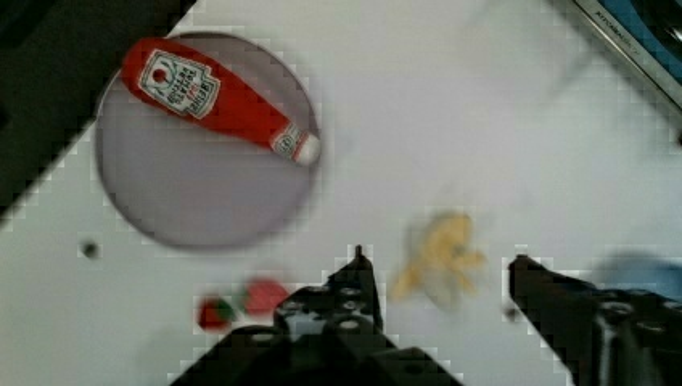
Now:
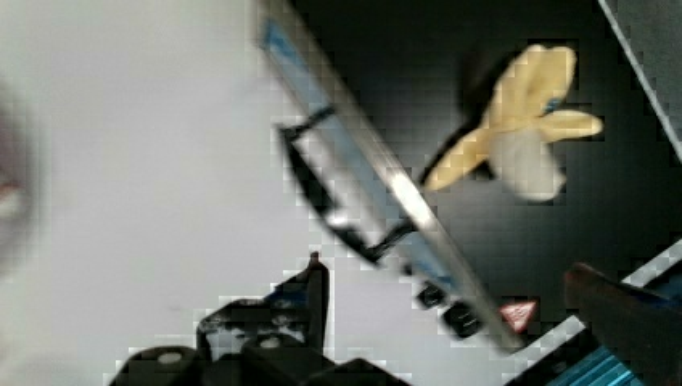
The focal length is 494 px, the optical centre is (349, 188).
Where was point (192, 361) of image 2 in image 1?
on the gripper
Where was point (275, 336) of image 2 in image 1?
on the gripper
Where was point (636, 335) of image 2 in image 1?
on the gripper
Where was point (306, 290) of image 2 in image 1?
on the gripper
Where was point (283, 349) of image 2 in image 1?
on the gripper
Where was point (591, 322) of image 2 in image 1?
on the gripper
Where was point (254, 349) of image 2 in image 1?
on the gripper
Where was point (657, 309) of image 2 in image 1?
on the gripper
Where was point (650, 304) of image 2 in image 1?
on the gripper
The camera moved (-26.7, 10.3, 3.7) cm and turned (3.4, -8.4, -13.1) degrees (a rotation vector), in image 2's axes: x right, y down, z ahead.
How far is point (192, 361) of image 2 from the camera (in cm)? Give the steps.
Same point in image 1: it moves with the camera, so can't triangulate
Estimated depth ≈ 9.4 cm
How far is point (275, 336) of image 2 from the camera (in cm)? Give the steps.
Same point in image 1: it moves with the camera, so can't triangulate
Estimated depth ≈ 10.5 cm
